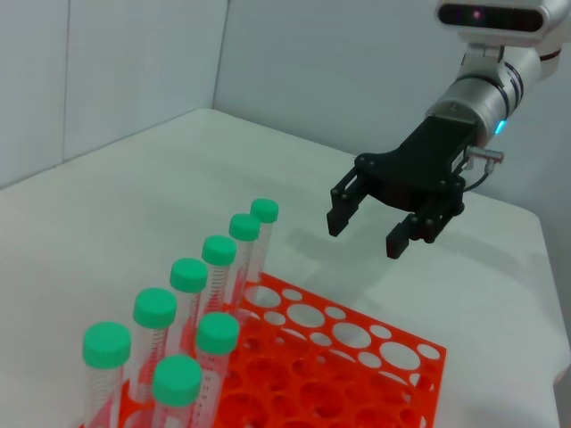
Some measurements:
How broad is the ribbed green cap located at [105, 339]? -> It's about 1.9 centimetres across.
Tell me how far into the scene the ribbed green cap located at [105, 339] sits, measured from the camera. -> Around 23.2 centimetres.
